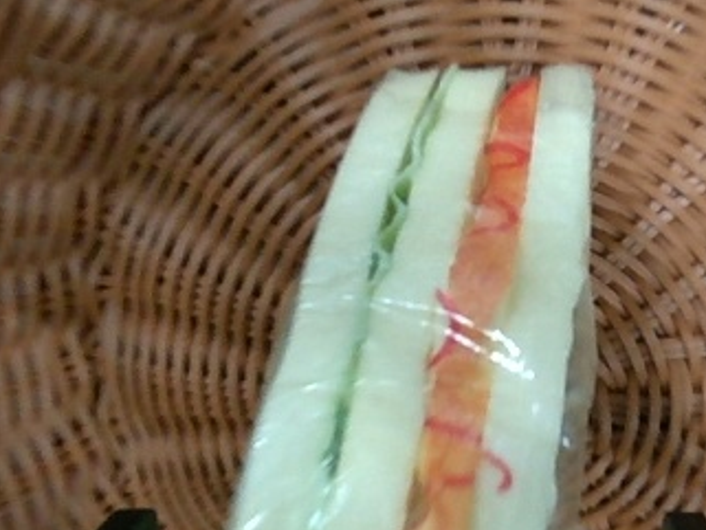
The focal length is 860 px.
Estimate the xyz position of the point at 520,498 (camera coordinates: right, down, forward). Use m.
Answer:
(0.026, 0.036, 0.130)

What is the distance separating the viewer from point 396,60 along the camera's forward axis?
19.6 cm

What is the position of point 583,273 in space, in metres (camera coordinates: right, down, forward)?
(0.041, 0.002, 0.148)

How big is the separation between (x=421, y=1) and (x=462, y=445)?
10.7cm

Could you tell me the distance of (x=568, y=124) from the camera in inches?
6.38

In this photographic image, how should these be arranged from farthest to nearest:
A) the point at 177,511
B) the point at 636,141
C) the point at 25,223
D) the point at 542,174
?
the point at 177,511
the point at 25,223
the point at 636,141
the point at 542,174

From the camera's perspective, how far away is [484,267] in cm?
14.8

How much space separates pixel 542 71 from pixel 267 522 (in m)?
0.102

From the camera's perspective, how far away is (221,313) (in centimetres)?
22.1

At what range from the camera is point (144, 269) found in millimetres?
225

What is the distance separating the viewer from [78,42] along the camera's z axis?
0.635 ft

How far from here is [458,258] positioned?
0.492 feet

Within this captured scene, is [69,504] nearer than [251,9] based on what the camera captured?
No

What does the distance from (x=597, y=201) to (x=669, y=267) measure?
2.3 centimetres

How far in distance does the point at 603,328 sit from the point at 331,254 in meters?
0.078

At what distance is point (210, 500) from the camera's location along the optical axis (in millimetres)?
235

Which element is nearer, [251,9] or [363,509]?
[363,509]

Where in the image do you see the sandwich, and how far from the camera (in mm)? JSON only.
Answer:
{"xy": [432, 440], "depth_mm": 134}
